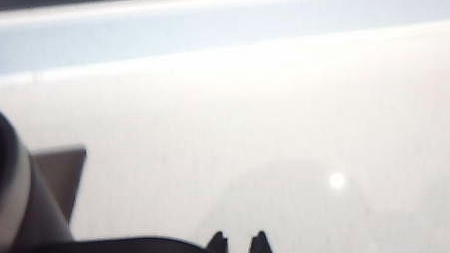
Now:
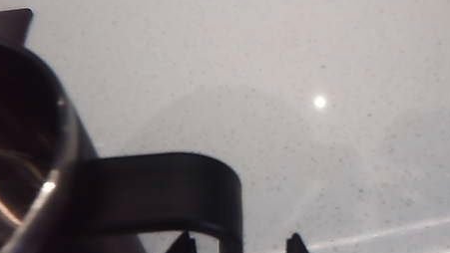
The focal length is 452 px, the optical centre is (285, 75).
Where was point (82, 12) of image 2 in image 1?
[132, 149]
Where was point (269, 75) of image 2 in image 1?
[314, 222]
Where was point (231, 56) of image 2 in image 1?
[276, 199]
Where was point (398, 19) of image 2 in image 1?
[435, 158]
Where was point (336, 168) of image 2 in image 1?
out of view
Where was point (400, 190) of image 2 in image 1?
out of view
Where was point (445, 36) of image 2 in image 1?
out of view
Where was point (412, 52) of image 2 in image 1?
out of view
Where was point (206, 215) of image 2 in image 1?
on the gripper
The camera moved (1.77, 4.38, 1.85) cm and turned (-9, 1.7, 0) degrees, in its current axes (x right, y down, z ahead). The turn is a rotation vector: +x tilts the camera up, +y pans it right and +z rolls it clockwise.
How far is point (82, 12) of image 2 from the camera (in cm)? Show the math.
In image 1: (132, 149)
Lens distortion: small
Without the rotation = (132, 149) rotated by (9, -1.7, 0) degrees = (119, 78)
Disparity in y = 78 - 12 = 66 px
Pixels from centre = 78 - 75 = 3 px
Depth = (focal length * move down - pixels from centre * move ahead) / disparity = (452 * 4.38 - 3 * 1.85) / 66 = (1979.76 - 5.55) / 66 = 1974.21 / 66 = 29.9 cm
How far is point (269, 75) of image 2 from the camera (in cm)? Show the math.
In image 1: (314, 222)
Lens distortion: small
Without the rotation = (314, 222) rotated by (9, -1.7, 0) degrees = (300, 147)
Disparity in y = 147 - 75 = 72 px
Pixels from centre = 147 - 75 = 72 px
Depth = (focal length * move down - pixels from centre * move ahead) / disparity = (452 * 4.38 - 72 * 1.85) / 72 = (1979.76 - 133.2) / 72 = 1846.56 / 72 = 25.6 cm
